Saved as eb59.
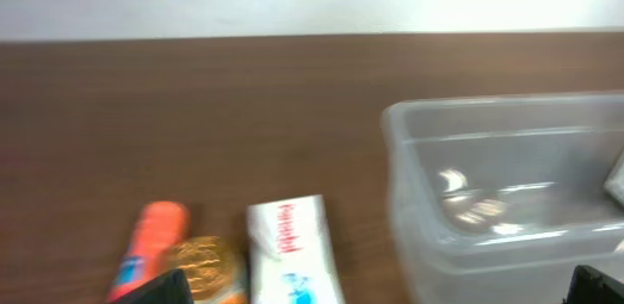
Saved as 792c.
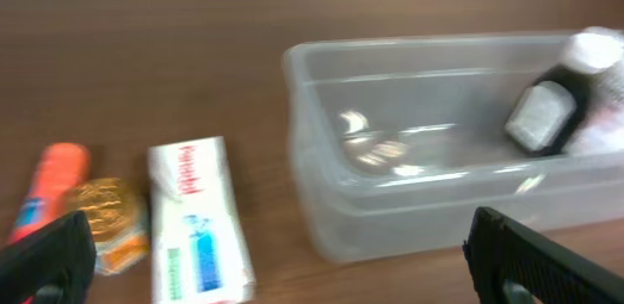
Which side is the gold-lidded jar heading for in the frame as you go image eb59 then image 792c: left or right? Left
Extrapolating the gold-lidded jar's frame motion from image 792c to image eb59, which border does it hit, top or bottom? Bottom
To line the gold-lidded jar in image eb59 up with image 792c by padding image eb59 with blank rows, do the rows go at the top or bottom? Bottom
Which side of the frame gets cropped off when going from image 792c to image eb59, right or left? Right
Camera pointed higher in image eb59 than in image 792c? Yes
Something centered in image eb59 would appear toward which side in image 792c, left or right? Left
